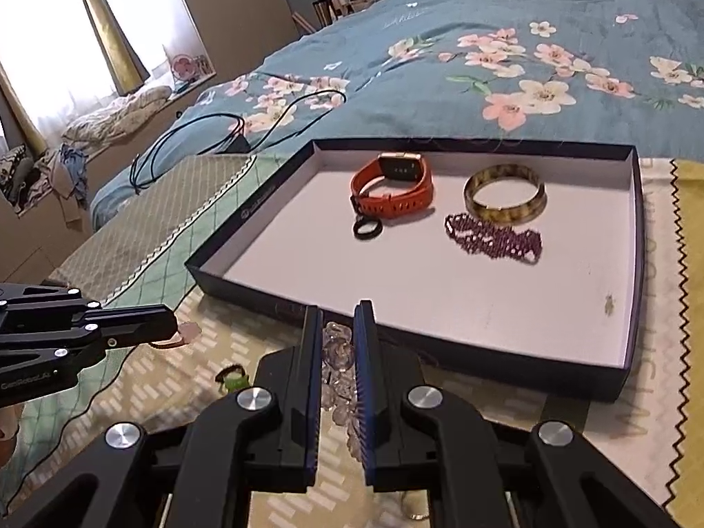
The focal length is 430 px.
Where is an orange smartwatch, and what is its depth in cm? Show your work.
Pixel: (395, 167)
Edge pixels: (353, 209), (428, 166)
Size in pixels = √((428 - 353)² + (209 - 166)²) = 86 px
Physical size ≈ 7.1 cm
Distance from the camera = focal length · physical size / size in pixels = 430 · 7.1 / 86 = 35.5 cm
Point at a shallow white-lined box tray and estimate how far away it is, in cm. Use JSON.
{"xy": [556, 326], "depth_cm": 20.2}
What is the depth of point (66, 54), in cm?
204.9
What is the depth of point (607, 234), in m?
0.237
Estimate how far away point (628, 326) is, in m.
0.181
